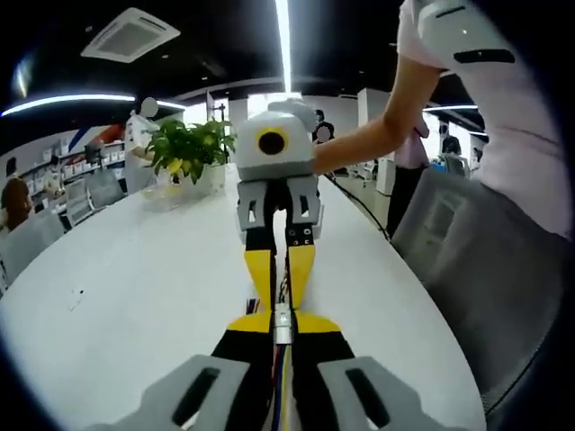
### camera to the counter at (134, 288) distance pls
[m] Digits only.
0.22

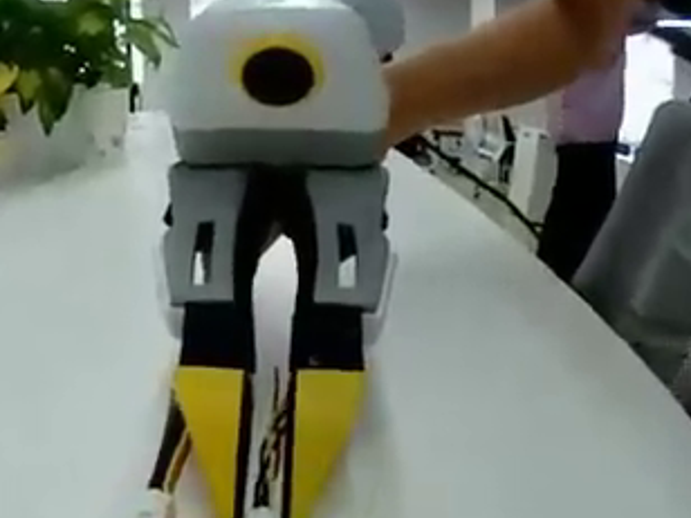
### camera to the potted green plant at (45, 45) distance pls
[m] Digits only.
0.49

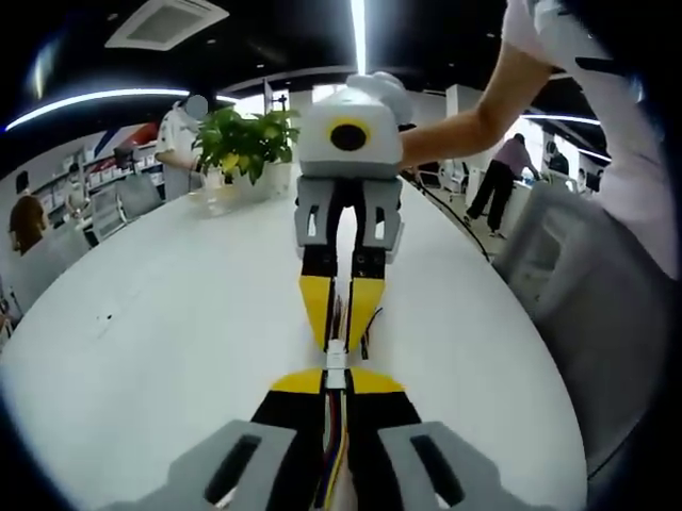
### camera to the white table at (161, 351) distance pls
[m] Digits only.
0.17

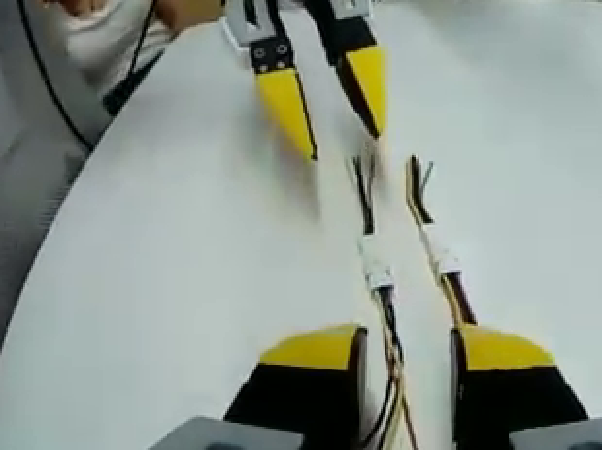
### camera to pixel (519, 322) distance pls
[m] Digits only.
0.16

